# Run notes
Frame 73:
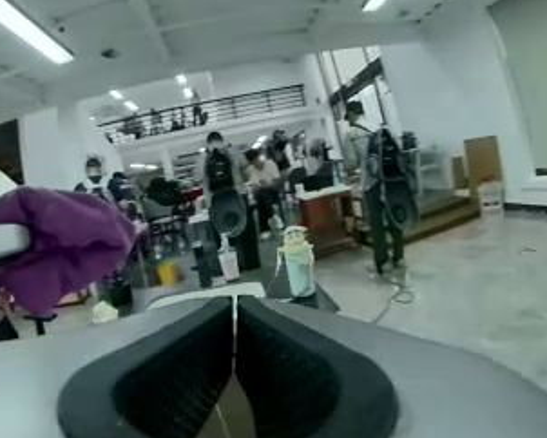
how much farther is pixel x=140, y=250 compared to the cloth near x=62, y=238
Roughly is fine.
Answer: 291 cm
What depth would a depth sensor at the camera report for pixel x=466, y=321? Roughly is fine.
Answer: 159 cm
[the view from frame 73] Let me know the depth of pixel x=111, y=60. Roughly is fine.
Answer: 259 cm
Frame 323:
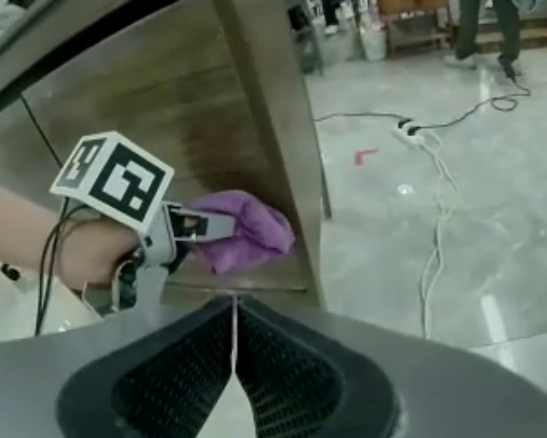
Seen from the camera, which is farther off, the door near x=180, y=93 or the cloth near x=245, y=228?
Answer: The cloth
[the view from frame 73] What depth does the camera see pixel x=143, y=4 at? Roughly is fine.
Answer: 159 cm
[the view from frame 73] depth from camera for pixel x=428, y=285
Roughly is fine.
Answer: 215 cm
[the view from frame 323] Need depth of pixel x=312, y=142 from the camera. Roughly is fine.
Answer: 59 cm
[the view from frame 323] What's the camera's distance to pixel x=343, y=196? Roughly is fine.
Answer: 97 cm
